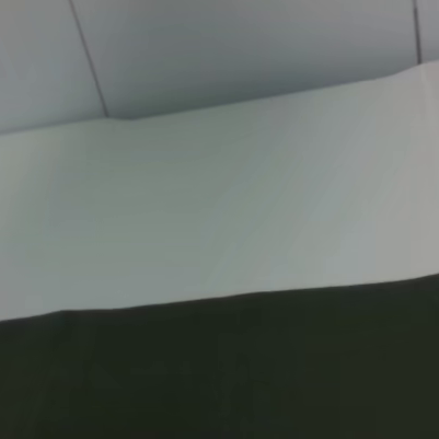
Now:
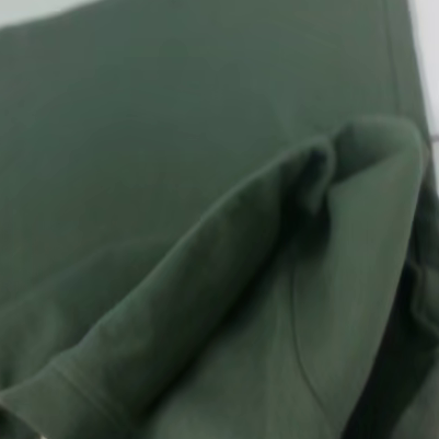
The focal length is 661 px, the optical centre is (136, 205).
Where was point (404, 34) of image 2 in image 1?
out of view
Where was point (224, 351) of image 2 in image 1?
out of view
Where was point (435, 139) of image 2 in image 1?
out of view
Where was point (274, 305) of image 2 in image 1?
out of view
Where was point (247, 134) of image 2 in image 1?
out of view
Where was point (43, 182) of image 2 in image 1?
out of view
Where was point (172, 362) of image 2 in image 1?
out of view
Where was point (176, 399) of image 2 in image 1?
out of view
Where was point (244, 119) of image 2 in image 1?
out of view
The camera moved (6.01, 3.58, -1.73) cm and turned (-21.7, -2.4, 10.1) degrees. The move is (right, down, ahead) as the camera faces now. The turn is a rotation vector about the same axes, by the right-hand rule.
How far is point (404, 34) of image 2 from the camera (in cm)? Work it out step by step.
Match in image 1: out of view, so can't triangulate
Depth ≈ 35.8 cm
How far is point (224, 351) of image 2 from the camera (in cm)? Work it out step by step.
Match in image 1: out of view, so can't triangulate
Depth ≈ 29.5 cm
